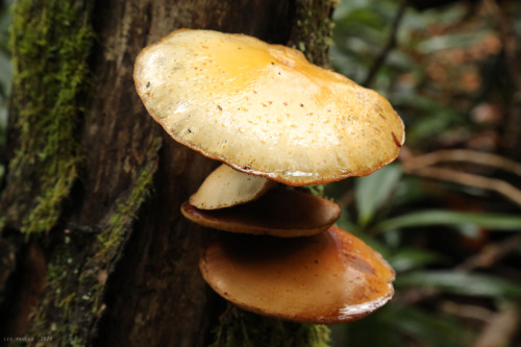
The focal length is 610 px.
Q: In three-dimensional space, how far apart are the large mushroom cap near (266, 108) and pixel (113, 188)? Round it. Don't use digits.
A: Eight centimetres
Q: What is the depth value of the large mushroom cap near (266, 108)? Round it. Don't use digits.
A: Nineteen centimetres
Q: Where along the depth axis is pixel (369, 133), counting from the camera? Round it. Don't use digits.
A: Nineteen centimetres
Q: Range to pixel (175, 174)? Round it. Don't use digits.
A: Twenty-three centimetres
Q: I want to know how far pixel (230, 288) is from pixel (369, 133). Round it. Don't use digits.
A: Seven centimetres
